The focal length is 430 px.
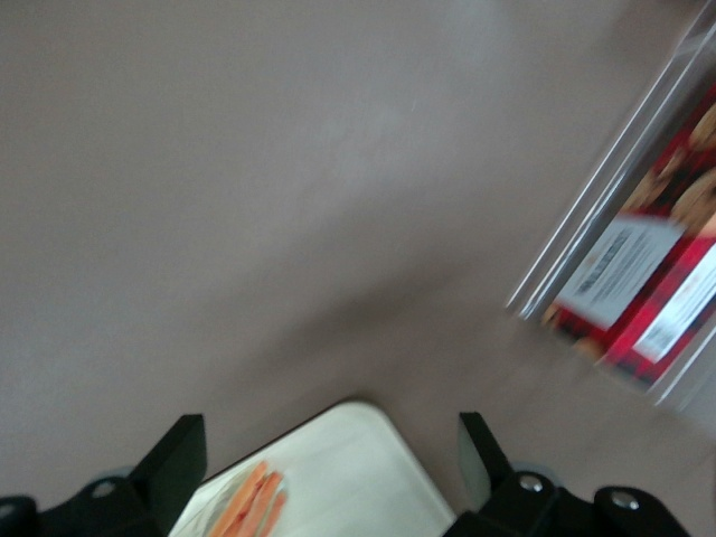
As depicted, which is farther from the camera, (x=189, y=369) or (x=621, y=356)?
(x=189, y=369)

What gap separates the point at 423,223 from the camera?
34.7 cm

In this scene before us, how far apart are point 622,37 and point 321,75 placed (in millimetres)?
229

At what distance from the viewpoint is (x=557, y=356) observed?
0.365 m

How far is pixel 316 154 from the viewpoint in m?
0.338

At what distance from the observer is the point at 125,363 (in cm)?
36.7

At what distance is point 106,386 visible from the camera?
0.370 meters

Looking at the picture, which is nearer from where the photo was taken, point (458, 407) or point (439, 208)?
point (439, 208)

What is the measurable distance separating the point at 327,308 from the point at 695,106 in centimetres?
31.3

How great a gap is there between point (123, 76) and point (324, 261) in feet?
0.688

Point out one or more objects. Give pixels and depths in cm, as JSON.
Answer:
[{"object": "tray", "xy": [359, 480], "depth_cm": 38.3}]

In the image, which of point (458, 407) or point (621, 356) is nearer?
point (621, 356)

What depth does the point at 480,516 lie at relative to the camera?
0.079 metres

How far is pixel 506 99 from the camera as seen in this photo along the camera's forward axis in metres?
0.330

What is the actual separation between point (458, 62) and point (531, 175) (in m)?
0.104

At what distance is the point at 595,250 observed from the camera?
0.314 metres

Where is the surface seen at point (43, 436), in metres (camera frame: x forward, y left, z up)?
(0.378, 0.283, -0.149)

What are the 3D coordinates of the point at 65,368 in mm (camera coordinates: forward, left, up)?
(368, 256, -86)
